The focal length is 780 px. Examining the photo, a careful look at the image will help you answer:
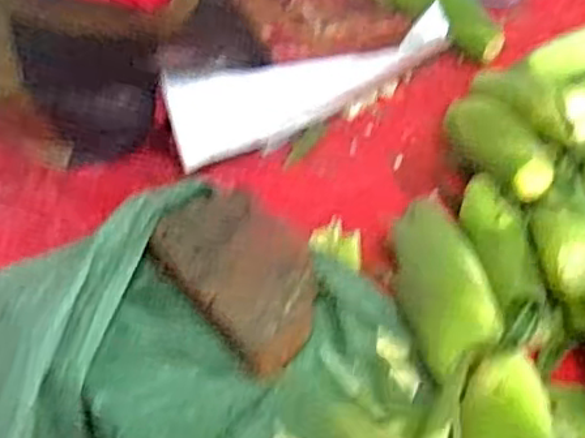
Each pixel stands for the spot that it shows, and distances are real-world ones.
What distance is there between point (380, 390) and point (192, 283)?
0.630 feet

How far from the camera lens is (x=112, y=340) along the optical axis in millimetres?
734

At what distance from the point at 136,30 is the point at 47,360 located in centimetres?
29.7

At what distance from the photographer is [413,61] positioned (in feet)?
3.21

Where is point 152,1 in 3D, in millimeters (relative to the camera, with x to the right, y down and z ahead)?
(-121, -191, 705)

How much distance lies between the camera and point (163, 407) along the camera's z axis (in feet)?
2.27

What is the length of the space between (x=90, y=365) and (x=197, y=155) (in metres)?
0.25

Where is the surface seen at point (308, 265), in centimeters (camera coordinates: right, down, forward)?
(1.7, 4.3, 74.7)

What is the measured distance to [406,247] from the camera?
74.4 centimetres

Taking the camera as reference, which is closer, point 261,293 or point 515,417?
point 515,417

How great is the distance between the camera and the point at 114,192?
88.4 cm

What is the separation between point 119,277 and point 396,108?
412mm

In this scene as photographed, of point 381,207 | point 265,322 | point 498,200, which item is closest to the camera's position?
point 265,322

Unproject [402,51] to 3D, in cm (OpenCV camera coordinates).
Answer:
(13.8, -20.9, 96.0)

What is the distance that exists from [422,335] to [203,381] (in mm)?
194

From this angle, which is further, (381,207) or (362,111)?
(362,111)

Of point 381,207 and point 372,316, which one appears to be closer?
point 372,316

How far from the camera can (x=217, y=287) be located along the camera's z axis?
717 mm

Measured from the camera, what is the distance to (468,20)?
39.87 inches

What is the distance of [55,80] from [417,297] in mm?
413

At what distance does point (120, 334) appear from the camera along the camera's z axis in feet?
2.42

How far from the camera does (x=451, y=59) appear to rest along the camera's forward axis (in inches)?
40.90

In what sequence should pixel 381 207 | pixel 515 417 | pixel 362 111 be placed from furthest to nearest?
pixel 362 111, pixel 381 207, pixel 515 417
